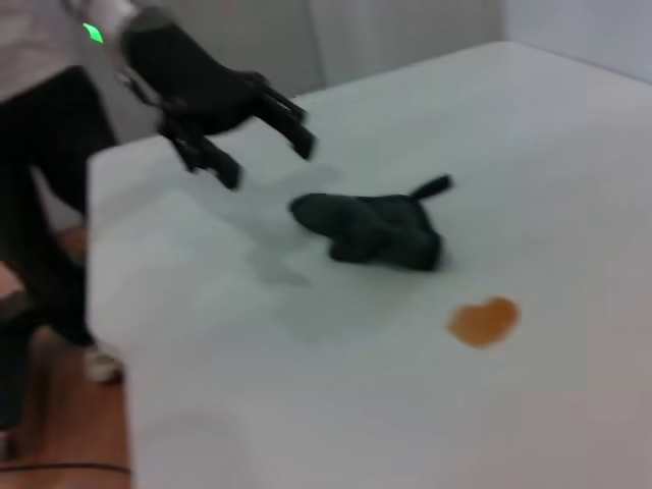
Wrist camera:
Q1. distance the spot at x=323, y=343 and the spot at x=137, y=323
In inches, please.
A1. Somewhere around 5.9 inches.

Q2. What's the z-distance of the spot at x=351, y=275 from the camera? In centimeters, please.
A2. Maybe 46.1 centimeters.

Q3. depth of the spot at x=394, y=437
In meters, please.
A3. I'd say 0.331 meters.

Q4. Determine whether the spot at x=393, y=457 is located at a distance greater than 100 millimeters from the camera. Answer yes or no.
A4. yes

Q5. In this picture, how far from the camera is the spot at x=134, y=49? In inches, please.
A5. Somewhere near 19.0 inches.

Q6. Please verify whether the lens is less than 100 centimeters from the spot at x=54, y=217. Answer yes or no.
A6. no

